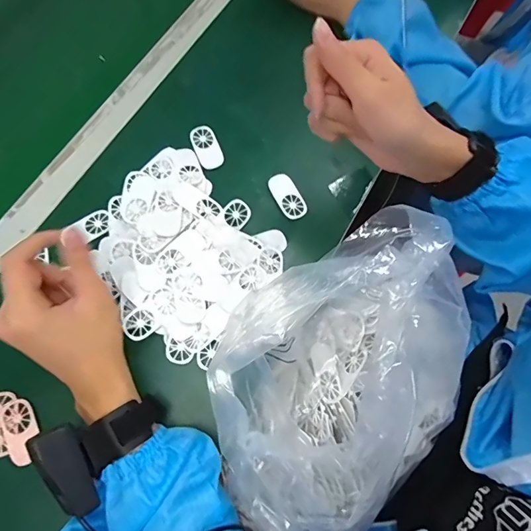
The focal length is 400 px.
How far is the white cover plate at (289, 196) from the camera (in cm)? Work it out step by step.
Endpoints: (274, 175), (300, 218)
Actual span: about 5.8 cm
Apparent span = sqrt((300 - 274)^2 + (218 - 175)^2) = 50 px
Distance from the camera = focal length * actual span / apparent span = 400 * 5.8 / 50 = 46.4 cm
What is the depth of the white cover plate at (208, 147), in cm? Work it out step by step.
Endpoints: (197, 126), (216, 168)
Actual span: about 5.5 cm
Apparent span = sqrt((216 - 197)^2 + (168 - 126)^2) = 46 px
Distance from the camera = focal length * actual span / apparent span = 400 * 5.5 / 46 = 47.8 cm
